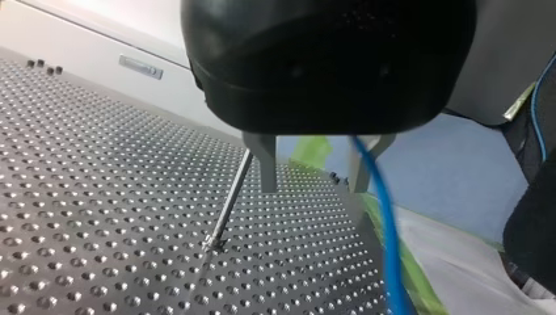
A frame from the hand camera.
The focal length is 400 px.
**The post seen at (230, 197): more than 0.21 meters from the lens or not? True or false?**
True.

**How much distance separates the camera from the point at (60, 184)?**
0.328 meters.

**For my depth test, please say which of the point at (55, 101) and the point at (116, 68) is the farther object.**
The point at (116, 68).

